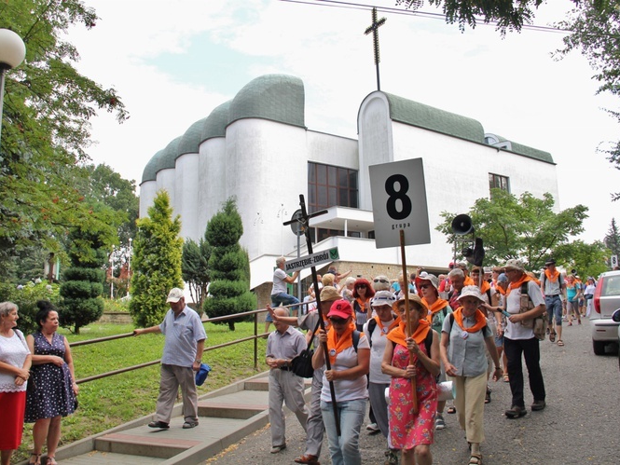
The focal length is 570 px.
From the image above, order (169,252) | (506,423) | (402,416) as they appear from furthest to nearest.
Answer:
(169,252), (506,423), (402,416)

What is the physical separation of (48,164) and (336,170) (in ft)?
90.2

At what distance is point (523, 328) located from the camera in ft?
22.9

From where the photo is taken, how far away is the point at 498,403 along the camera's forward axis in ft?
25.9

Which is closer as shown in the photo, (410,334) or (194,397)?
(410,334)

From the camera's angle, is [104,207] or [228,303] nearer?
[104,207]

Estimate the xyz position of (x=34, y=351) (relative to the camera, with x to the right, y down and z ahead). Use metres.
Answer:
(-3.01, 1.30, 6.15)

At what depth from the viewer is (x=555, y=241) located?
1103 inches

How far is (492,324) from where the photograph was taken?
830 cm

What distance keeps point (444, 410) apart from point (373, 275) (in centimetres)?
2166

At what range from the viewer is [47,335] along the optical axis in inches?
249

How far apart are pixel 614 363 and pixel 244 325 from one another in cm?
1168

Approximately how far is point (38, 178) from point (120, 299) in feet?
99.7

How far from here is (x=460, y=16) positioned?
17.7 feet

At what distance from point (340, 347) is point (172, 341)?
143 inches

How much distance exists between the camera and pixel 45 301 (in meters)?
6.37

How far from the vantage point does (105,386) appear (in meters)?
9.23

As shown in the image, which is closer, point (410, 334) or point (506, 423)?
point (410, 334)

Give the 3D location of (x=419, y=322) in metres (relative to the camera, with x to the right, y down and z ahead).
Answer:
(0.96, 0.79, 5.01)

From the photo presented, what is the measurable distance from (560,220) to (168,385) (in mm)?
24314

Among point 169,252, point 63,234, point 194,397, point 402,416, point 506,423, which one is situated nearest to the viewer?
point 402,416

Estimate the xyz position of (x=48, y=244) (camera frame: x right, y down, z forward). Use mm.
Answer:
(-4439, 205, 9558)

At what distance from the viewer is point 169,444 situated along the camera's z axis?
705cm
